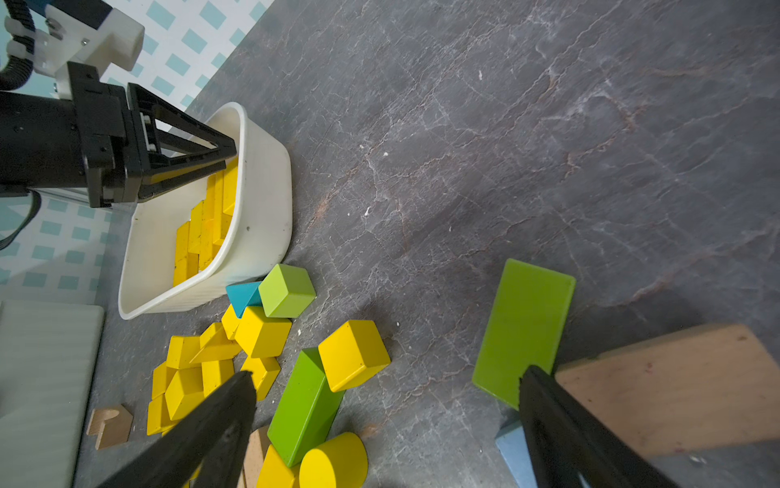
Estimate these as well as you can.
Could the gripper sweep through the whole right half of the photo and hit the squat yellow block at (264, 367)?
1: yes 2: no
2

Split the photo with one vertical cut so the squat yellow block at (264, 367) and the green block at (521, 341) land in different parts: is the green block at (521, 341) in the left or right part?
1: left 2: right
2

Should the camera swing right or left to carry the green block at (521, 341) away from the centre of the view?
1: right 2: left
2

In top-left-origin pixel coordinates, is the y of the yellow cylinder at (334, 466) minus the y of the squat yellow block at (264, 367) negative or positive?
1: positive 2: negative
1

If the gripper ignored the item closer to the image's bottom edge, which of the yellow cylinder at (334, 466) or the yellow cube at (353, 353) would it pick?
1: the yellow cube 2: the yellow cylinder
1

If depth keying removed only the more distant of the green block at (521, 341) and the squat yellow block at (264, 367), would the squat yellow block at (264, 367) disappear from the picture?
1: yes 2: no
1

